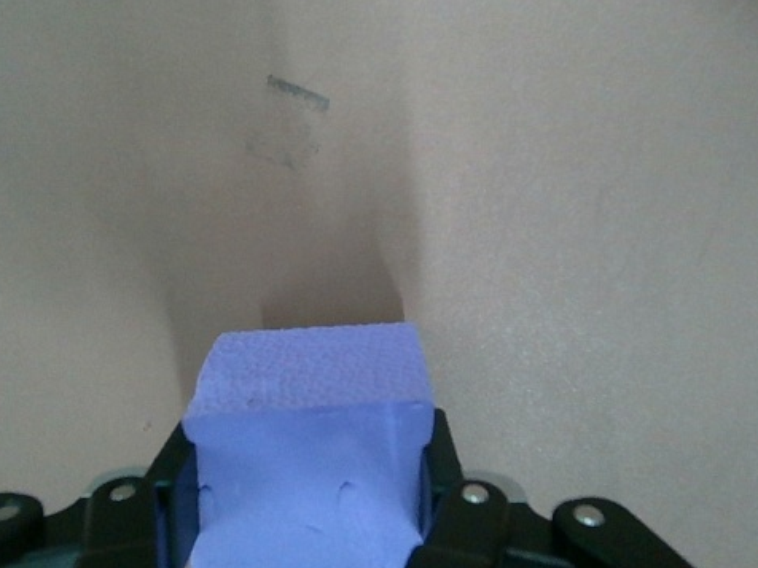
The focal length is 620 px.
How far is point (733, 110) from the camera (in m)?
0.184
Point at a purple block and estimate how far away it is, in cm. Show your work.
Location: (308, 422)
Opposite edges: (199, 476), (418, 464)
Size in the image = √((418 - 199)² + (476 - 464)²) = 219 px
True size ≈ 4.8 cm
Depth = focal length · true size / size in the image = 620 · 4.8 / 219 = 13.6 cm
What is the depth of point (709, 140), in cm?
18.6
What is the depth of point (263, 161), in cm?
19.0
